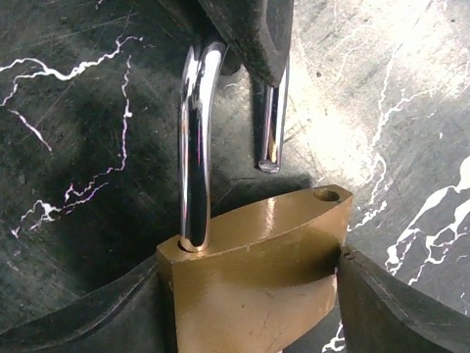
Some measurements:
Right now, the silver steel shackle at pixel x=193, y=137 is 58 mm from the gripper tips.
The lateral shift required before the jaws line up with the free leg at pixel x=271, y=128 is 11 mm to the right.
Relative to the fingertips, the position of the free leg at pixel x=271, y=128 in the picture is higher.
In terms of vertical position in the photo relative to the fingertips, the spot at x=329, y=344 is further down.
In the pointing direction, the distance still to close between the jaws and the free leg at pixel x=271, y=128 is 30 mm.
